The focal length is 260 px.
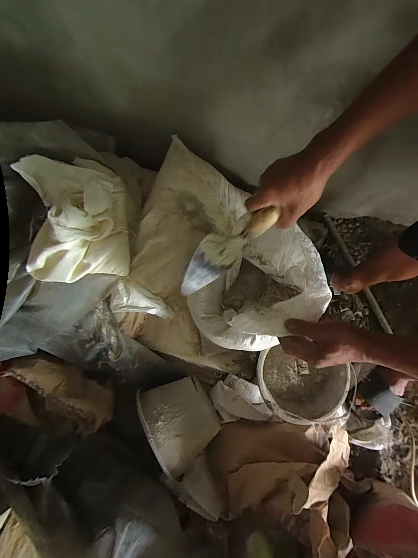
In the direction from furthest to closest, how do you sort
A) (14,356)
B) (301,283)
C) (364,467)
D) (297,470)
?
(364,467) → (14,356) → (297,470) → (301,283)

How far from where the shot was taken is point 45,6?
0.514m

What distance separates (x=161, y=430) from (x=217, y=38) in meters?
0.871

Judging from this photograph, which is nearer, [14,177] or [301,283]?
[301,283]

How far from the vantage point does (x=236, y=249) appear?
0.457 meters

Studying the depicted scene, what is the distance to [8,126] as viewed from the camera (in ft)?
1.940

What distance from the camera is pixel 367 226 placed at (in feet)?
3.247

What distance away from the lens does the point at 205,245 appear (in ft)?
1.436

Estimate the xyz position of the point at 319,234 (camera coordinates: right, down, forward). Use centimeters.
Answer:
(39.8, -16.1, 91.6)

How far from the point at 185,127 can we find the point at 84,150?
283 millimetres

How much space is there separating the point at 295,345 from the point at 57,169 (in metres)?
0.681

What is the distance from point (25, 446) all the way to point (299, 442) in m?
0.864

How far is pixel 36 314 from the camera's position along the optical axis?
2.248 feet

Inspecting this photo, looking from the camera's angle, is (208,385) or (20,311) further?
(208,385)

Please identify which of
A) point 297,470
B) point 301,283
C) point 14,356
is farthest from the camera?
point 14,356

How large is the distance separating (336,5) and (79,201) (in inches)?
24.99

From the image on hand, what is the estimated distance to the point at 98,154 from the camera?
67.9cm

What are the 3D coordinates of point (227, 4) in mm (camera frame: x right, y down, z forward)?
(33, -483, 447)

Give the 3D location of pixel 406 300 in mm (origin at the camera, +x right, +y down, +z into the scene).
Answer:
(720, 79, 927)

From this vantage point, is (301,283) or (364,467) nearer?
(301,283)

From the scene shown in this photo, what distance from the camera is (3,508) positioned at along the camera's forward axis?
66.4 cm

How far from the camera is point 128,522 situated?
0.692 m

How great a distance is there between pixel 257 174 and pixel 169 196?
329mm
